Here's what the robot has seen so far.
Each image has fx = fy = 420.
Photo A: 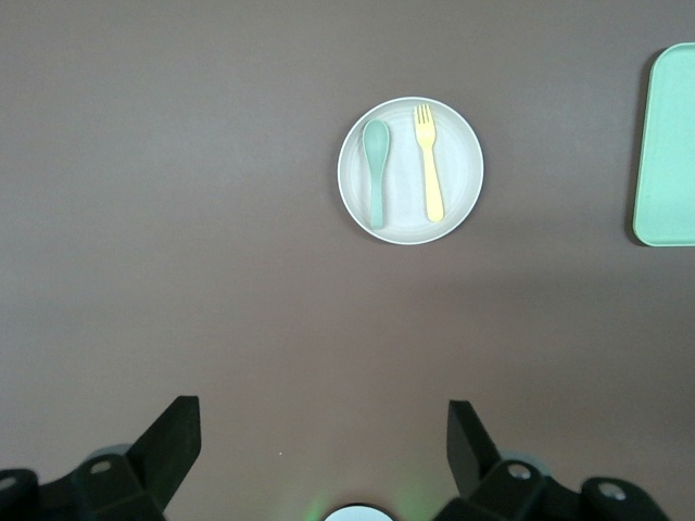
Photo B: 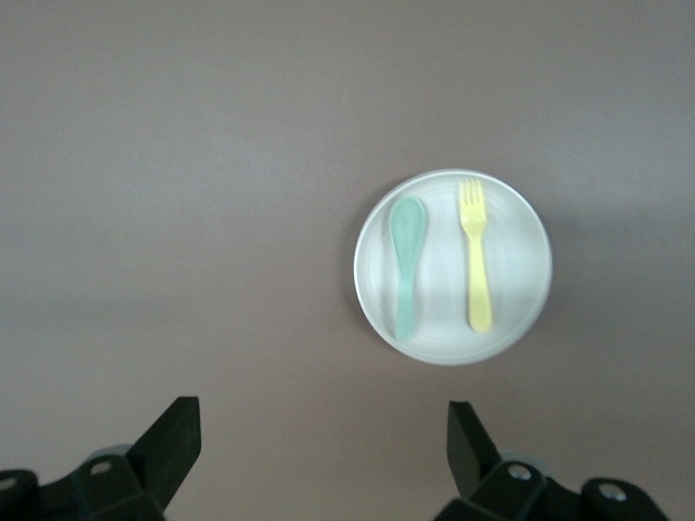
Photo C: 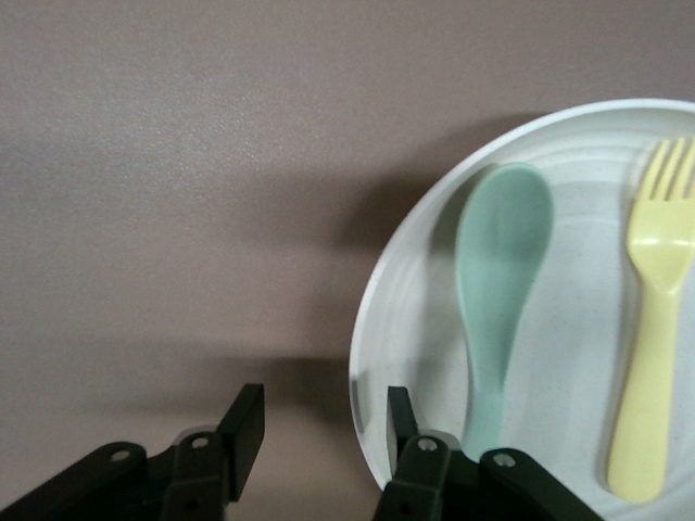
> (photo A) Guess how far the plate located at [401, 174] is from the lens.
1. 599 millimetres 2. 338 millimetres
1.
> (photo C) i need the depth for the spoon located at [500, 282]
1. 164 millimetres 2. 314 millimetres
1.
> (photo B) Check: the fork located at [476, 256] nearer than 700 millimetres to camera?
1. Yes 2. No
1.
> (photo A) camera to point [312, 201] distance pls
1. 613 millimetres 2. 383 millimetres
1.
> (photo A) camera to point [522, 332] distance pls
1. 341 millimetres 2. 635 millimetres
2.
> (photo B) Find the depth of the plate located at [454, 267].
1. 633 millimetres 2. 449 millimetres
2.
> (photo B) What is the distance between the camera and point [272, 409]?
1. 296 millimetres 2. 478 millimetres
2.
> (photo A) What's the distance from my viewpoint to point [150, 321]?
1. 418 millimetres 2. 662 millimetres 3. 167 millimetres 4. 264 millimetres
2.
